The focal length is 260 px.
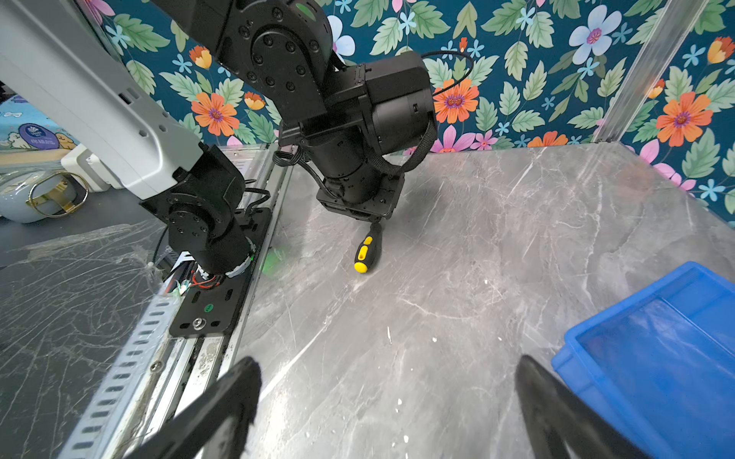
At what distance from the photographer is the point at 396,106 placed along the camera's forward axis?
21.4cm

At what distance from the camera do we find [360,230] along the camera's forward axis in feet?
1.362

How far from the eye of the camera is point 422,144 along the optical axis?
0.231 meters

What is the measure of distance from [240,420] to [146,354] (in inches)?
12.23

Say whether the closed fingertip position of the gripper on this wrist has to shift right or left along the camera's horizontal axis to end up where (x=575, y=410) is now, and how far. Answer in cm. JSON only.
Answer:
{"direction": "right", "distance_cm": 5.0}

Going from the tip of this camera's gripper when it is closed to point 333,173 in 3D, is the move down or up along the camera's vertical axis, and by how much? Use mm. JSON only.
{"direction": "up", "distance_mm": 96}

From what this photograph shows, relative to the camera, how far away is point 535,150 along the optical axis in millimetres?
568

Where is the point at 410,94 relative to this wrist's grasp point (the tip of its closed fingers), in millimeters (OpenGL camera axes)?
(25, 149, -118)

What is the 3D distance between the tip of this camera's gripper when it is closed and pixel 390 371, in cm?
20.5

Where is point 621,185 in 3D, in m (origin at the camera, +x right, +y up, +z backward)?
(0.439, 0.062, -0.474)

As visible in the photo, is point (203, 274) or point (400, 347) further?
point (203, 274)

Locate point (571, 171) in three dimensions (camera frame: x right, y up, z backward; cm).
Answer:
(37.3, 9.1, -50.9)

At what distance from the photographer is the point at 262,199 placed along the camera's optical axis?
444 mm

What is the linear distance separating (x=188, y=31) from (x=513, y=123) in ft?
1.970

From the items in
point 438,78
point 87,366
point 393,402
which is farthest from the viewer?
point 438,78

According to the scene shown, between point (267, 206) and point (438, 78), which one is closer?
point (267, 206)

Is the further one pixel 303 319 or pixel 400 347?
pixel 303 319

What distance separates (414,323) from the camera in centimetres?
31.0

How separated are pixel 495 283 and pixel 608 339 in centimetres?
12.4

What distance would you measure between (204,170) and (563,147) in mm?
666

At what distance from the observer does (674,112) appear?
18.98 inches

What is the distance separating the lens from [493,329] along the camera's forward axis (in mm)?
302

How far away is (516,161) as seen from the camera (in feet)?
1.768

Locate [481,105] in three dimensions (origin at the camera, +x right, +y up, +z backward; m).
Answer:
(0.214, 0.233, -0.557)

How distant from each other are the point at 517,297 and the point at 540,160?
33.6cm

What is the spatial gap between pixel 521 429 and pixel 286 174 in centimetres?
50.7

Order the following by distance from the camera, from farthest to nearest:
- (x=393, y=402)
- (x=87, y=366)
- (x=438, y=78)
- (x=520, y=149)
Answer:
(x=520, y=149)
(x=438, y=78)
(x=87, y=366)
(x=393, y=402)
